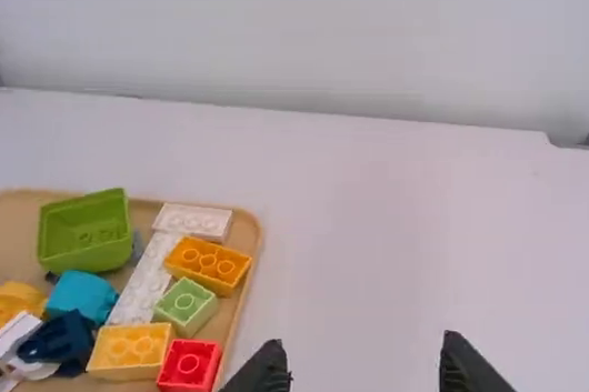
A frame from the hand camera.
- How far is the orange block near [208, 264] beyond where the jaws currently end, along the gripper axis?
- That'd be 227 mm.
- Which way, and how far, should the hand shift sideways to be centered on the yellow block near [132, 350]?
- 155 mm left.
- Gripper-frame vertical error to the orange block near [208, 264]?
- The up/down offset of the orange block near [208, 264] from the tool axis, in the gripper's own frame, is 132 mm down.
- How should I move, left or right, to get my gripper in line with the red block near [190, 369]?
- Left.
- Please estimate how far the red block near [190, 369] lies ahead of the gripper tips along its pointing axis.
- 141 mm more.
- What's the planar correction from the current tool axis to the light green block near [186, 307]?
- The gripper should go 129 mm left and 138 mm down.
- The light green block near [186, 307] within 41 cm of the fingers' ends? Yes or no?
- Yes
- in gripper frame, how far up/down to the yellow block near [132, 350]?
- The up/down offset of the yellow block near [132, 350] from the tool axis, in the tool frame, is 147 mm down.
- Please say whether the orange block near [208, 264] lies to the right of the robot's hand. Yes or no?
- No
